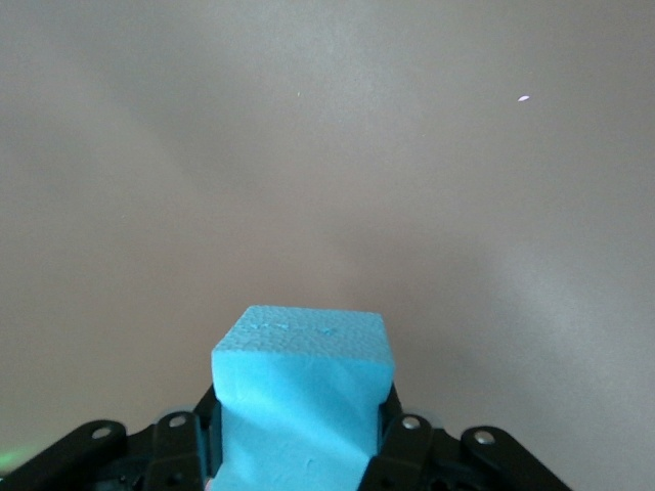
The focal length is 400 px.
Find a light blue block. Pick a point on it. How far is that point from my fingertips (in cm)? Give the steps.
Where the fingertips would meet: pixel (305, 399), depth: about 16.4 cm
Light blue block: pixel (303, 375), depth: about 12.2 cm
Ahead = object depth - fingertip depth = 12.2 - 16.4 = -4.2 cm
Right of the fingertips: about 0.2 cm
Down from the fingertips: about -2.4 cm
Distance = sqrt(ahead^2 + right^2 + down^2) = sqrt((-4.2)^2 + 0.2^2 + (-2.4)^2) = 4.8 cm
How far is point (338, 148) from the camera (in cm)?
38.9
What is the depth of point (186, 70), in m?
0.393
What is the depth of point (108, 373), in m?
0.482
